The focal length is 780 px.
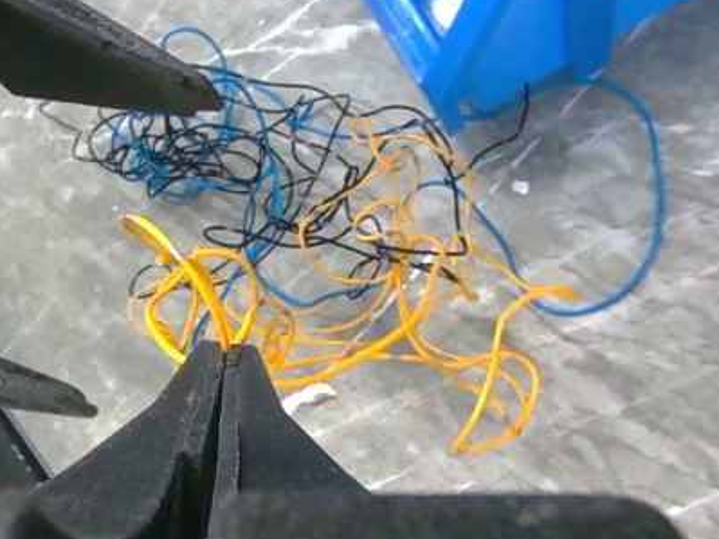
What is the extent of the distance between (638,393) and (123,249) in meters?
0.25

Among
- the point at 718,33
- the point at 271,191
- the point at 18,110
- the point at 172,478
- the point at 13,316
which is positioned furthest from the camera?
the point at 18,110

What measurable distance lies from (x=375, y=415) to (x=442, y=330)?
0.05 meters

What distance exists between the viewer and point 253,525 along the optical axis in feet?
0.10

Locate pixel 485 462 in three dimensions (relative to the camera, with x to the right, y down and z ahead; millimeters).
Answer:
(50, 78, 327)

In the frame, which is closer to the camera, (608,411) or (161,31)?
(608,411)

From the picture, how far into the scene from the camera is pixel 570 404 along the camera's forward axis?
32.3cm

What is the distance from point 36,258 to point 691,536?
33.7 centimetres

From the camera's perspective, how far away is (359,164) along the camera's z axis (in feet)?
1.23

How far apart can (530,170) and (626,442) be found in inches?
4.64

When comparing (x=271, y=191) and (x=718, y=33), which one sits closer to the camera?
(x=718, y=33)

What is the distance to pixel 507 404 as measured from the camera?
33.0 centimetres

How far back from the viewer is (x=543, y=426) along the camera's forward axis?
1.064 ft

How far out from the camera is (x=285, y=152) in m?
0.39

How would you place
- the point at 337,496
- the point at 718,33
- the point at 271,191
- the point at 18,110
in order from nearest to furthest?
the point at 337,496 → the point at 718,33 → the point at 271,191 → the point at 18,110

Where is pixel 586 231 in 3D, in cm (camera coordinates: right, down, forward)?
(9.2, -1.6, 33.7)

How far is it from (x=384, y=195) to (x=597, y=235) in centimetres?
9.3

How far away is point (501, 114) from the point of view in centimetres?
36.0

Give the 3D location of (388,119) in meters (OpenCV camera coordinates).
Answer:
(0.012, -0.071, 0.375)

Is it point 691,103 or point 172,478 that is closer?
point 172,478

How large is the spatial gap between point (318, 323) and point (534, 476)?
112mm

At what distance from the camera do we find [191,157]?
40.0cm

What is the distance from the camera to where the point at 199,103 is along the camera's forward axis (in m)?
0.18
